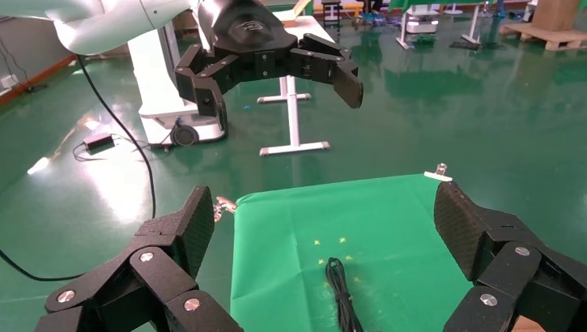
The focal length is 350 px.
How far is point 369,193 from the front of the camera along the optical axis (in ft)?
3.221

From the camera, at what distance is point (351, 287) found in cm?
71.2

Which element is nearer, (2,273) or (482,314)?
(482,314)

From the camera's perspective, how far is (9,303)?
1524mm

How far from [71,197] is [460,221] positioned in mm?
2493

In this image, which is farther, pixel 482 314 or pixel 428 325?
pixel 428 325

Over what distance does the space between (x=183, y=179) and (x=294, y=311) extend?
175.8 centimetres

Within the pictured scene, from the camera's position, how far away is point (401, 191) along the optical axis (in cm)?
98.4

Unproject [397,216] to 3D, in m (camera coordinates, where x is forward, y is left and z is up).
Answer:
(0.894, -0.268, -0.130)

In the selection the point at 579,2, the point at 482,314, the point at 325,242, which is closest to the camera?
the point at 482,314

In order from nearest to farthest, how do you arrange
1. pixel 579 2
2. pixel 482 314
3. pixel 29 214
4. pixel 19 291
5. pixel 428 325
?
pixel 482 314 < pixel 428 325 < pixel 19 291 < pixel 29 214 < pixel 579 2

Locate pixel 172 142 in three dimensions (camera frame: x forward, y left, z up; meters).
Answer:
(2.693, 0.910, 0.179)

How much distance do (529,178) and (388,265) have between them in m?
1.763

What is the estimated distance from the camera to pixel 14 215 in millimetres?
2055

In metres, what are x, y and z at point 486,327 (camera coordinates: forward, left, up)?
(0.071, -0.040, -0.034)

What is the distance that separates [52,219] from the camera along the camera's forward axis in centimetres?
200.6

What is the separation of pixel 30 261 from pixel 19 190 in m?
0.783

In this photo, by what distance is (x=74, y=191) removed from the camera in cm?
223.7

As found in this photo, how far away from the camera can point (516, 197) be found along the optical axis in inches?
74.80

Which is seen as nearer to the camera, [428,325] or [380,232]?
[428,325]

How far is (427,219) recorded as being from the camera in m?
0.880

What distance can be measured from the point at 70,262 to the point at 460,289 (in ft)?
5.785

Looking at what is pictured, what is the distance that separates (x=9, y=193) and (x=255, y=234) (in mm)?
2202
